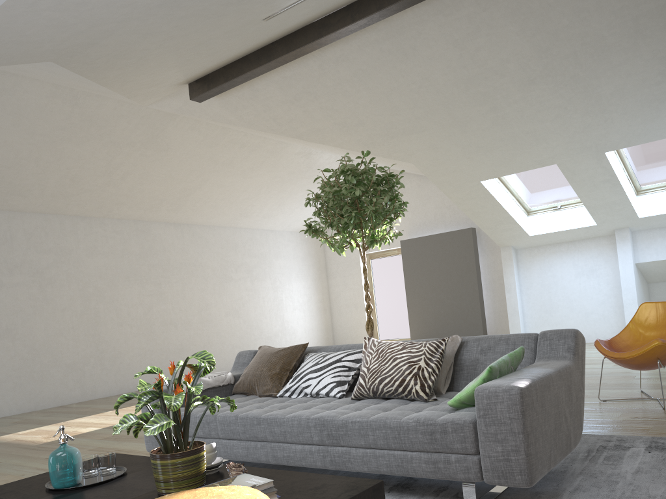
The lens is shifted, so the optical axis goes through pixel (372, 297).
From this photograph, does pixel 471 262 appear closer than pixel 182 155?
No

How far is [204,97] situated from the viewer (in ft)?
21.4

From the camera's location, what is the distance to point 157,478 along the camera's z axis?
79.1 inches

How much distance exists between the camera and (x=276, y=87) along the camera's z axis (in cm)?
650

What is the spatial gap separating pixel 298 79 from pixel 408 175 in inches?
231

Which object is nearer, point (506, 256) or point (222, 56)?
point (222, 56)

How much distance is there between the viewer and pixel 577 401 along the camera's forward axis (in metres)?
2.78

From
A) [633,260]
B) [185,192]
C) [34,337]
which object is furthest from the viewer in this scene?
[185,192]

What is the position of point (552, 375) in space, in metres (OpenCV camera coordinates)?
(0.79, 0.35, 2.53)

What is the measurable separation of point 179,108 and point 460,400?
19.7 feet

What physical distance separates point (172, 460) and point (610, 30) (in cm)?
524

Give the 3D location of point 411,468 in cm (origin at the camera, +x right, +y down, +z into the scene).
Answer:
(17, 75, 252)

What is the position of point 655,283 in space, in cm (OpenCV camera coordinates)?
(461, -22, 941)

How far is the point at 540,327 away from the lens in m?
9.67

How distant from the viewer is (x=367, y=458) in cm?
265

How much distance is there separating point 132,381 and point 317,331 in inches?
180

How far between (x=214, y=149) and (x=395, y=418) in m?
7.02

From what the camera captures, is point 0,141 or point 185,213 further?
point 185,213

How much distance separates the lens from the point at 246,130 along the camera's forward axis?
8072 millimetres

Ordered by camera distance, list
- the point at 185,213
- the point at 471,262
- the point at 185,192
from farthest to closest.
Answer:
the point at 471,262 → the point at 185,213 → the point at 185,192

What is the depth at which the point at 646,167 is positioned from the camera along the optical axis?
7826 mm

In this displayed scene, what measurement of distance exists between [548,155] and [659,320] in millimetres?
3267

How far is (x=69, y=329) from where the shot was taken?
8.44 metres
